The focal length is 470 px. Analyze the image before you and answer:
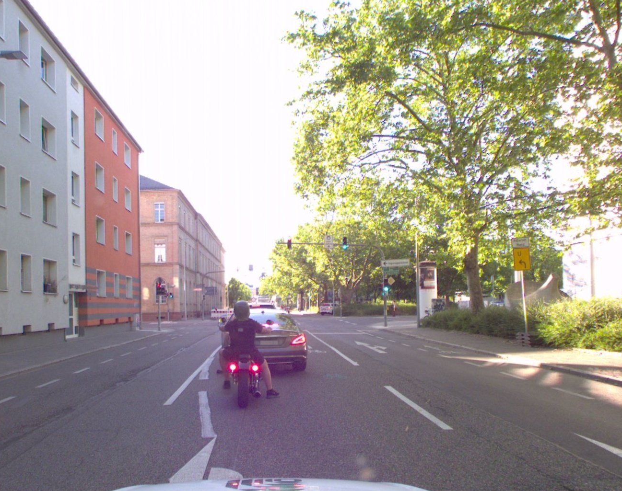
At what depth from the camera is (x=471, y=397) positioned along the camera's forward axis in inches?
303

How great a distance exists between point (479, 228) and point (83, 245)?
59.9 ft

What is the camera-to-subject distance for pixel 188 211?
54.8 meters

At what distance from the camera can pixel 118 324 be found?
25863mm

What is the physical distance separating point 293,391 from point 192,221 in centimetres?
5254

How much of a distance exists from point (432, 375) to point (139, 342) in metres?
15.0

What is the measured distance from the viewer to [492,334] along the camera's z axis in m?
18.9

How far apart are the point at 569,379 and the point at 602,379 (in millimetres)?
684

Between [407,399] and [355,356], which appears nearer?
[407,399]

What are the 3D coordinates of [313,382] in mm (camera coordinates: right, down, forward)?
(21, 2633, 8846)

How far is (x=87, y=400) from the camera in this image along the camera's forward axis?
288 inches

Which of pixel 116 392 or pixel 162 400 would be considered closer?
pixel 162 400

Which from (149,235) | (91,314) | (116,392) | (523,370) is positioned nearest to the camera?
(116,392)

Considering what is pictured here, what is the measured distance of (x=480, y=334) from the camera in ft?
64.8

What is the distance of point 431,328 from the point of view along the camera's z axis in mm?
24999

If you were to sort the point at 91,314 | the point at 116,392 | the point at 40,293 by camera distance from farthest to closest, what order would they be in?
the point at 91,314, the point at 40,293, the point at 116,392

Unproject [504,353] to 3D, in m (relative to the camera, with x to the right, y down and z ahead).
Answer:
(5.46, 3.13, 13.87)

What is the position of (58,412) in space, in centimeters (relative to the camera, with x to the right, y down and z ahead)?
(-388, 251, 648)

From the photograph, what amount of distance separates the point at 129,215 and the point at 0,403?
2327 cm

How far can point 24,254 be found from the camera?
15.6 meters

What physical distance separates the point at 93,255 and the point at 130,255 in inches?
254

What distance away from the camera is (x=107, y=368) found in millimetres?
11399

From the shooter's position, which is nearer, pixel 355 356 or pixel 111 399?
pixel 111 399
